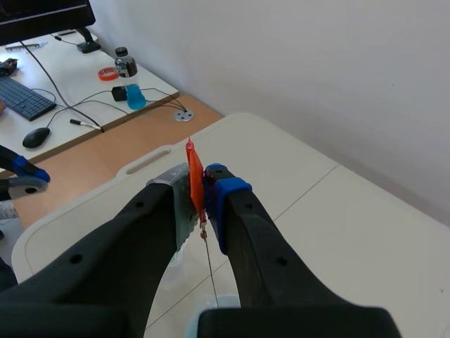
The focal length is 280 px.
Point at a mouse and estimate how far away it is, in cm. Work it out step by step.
Position in the image: (35, 137)
Edge pixels: (26, 147), (46, 127)
Apparent size = √((46 − 26)² + (147 − 127)²) = 28 px
True size ≈ 9.4 cm
Distance = focal length × true size / apparent size = 280 × 9.4 / 28 = 94.0 cm
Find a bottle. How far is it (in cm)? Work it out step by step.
Position in the image: (125, 63)
Edge pixels: (120, 47), (139, 108)
Apparent size = √((139 − 120)² + (108 − 47)²) = 64 px
True size ≈ 22.7 cm
Distance = focal length × true size / apparent size = 280 × 22.7 / 64 = 99.3 cm
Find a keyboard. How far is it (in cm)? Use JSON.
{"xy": [30, 105], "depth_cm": 106.3}
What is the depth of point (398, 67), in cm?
50.8
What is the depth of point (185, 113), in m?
1.05
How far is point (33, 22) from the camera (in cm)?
110.8
